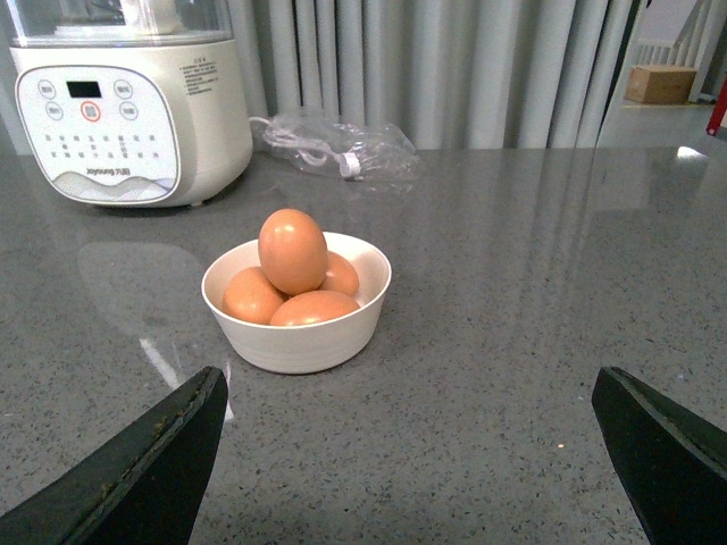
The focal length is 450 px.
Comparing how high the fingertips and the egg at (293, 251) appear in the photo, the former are lower.
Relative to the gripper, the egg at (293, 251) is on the left.
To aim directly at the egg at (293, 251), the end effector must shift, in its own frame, down.
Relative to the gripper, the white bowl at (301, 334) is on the left.
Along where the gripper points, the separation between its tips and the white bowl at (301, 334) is 11.7 cm.
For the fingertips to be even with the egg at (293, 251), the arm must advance 15.8 cm.
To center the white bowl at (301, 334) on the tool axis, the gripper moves 4.2 cm left and 7.6 cm down.
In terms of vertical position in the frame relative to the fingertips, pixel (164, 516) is further down.
